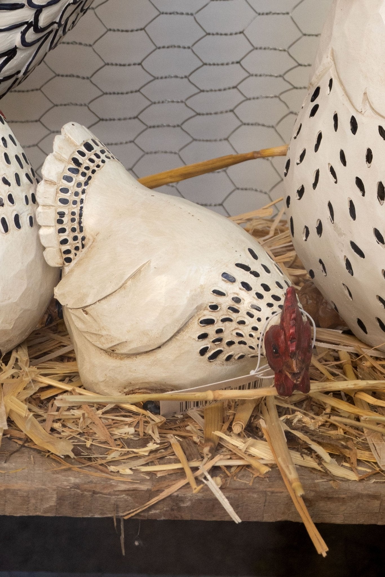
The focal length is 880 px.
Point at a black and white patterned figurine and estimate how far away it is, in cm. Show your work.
Position in the image: (152, 277)
Opposite edges: (44, 171), (298, 381)
Span in pixels = √((298 - 44)² + (381 - 171)²) = 330 px
Real span ≈ 14.7 cm
Distance = focal length × real span / span in pixels = 880 × 14.7 / 330 = 39.2 cm
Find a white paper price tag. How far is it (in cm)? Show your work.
Position in the image: (213, 386)
Opposite edges: (160, 409), (272, 374)
Span in pixels = √((272 - 160)² + (409 - 374)²) = 117 px
Real span ≈ 5.2 cm
Distance = focal length × real span / span in pixels = 880 × 5.2 / 117 = 39.1 cm
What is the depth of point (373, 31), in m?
0.373
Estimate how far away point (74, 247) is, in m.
0.406
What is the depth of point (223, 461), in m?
0.377
